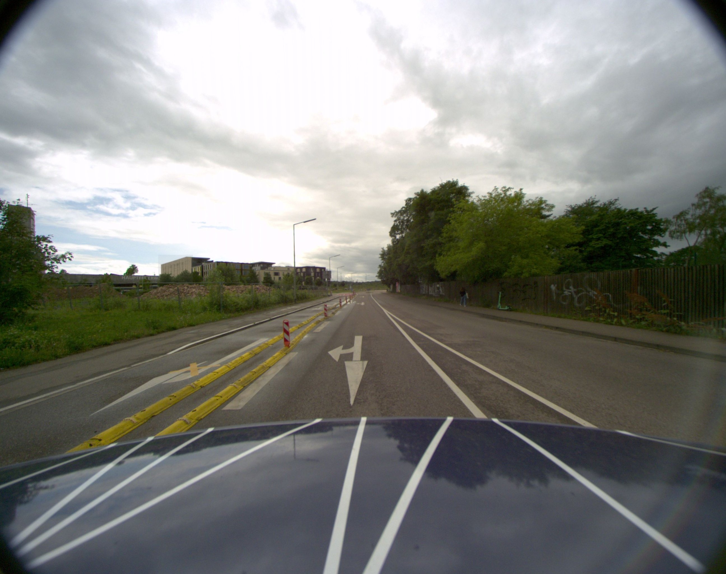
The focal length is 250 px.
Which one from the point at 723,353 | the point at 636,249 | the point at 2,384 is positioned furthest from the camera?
the point at 636,249

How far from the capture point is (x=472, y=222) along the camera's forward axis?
1747 cm

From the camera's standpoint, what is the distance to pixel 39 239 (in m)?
10.7

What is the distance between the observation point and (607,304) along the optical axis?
396 inches

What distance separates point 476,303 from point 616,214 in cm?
4984

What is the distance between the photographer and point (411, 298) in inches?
1311

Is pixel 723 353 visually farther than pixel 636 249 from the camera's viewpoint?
No

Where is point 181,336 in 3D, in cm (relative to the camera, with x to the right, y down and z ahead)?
(-659, 168, 916)

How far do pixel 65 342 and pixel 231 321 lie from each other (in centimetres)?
693

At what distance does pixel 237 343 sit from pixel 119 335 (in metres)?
3.73

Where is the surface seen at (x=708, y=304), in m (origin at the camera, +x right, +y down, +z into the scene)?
(9.84, 0.42, 7.30)

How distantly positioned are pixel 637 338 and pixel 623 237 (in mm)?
55937

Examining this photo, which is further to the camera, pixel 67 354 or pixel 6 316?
pixel 6 316

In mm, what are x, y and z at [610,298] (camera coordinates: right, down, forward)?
(9622, 352, 9988)

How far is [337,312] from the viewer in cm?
1746

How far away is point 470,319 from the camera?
533 inches

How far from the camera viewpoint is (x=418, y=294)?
111 ft

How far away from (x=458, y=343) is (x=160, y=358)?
320 inches

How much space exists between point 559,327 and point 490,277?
8.56m

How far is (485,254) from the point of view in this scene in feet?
54.2

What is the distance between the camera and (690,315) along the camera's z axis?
7.68m

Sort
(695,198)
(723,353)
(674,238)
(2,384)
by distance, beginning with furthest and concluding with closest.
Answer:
1. (674,238)
2. (695,198)
3. (723,353)
4. (2,384)

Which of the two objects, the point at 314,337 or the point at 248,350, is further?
the point at 314,337
